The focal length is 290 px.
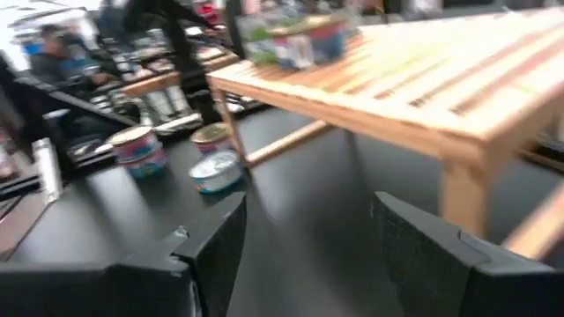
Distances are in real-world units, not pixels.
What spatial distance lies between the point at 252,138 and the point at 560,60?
1.666ft

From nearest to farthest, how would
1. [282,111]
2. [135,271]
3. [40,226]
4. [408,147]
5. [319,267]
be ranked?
[135,271]
[408,147]
[319,267]
[40,226]
[282,111]

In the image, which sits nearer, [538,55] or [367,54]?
[538,55]

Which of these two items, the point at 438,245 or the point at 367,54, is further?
the point at 367,54

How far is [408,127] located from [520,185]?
0.885 ft

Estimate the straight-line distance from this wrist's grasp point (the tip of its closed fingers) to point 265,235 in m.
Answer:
0.258

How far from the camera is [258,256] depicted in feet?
1.072

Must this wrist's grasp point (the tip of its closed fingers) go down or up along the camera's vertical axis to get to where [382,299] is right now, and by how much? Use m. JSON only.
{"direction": "down", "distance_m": 0.105}

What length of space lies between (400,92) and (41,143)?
70.8 cm

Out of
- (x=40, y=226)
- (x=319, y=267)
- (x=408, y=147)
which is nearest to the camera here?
(x=408, y=147)

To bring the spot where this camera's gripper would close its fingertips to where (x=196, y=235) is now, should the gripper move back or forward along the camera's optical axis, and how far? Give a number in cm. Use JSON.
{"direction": "back", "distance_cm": 3.7}

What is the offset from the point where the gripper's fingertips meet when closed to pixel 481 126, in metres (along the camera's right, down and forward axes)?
(0.085, -0.034, 0.026)

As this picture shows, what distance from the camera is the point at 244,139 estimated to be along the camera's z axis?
63.2 cm

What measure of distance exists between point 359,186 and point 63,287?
0.388 metres

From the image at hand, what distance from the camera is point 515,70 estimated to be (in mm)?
183

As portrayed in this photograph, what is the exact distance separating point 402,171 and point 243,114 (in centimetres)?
49.3

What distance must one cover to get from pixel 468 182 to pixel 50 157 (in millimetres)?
736

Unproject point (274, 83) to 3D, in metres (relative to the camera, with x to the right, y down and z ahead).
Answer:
(-0.006, -0.080, 0.305)

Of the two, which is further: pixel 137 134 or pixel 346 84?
pixel 137 134

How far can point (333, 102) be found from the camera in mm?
210

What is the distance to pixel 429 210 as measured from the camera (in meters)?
0.326

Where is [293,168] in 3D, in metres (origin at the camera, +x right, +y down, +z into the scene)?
(0.023, 0.016, 0.479)

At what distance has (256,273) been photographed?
1.008 ft

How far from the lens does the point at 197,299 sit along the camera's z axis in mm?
61

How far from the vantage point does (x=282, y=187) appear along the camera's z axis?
1.441 feet

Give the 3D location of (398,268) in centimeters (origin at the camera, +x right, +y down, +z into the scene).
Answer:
(3.6, 3.3, 8.6)

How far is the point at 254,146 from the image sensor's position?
588mm
